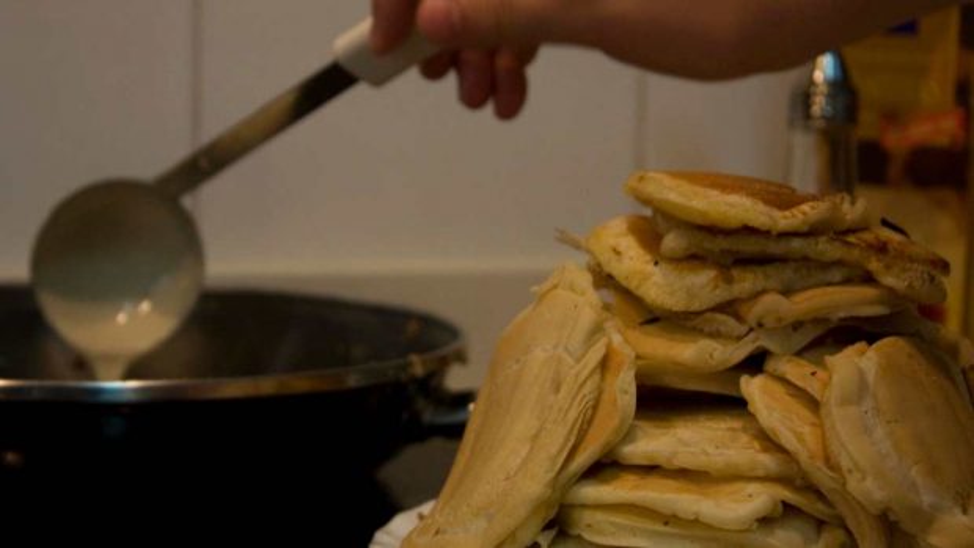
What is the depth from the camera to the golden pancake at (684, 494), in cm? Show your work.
Edges: (572, 487), (838, 515)
Physical size across the line of sight ≈ 8.9 cm
Apparent size = √((838 − 572)² + (515 − 487)²) = 267 px
Focal length ≈ 2260 px
Distance = focal length × physical size / apparent size = 2260 × 8.9 / 267 = 75.3 cm
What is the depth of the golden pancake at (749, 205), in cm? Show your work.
Edges: (624, 188), (873, 221)
Physical size across the line of sight ≈ 8.5 cm
Apparent size = √((873 − 624)² + (221 − 188)²) = 251 px
Distance = focal length × physical size / apparent size = 2260 × 8.5 / 251 = 76.5 cm
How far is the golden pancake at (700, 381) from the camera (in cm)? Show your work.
Edges: (636, 372), (739, 383)
Physical size across the line of sight ≈ 3.6 cm
Apparent size = √((739 − 636)² + (383 − 372)²) = 104 px
Distance = focal length × physical size / apparent size = 2260 × 3.6 / 104 = 78.2 cm
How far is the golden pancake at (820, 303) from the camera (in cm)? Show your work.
Edges: (736, 313), (898, 295)
Physical size across the line of sight ≈ 5.5 cm
Apparent size = √((898 − 736)² + (313 − 295)²) = 163 px
Distance = focal length × physical size / apparent size = 2260 × 5.5 / 163 = 76.3 cm
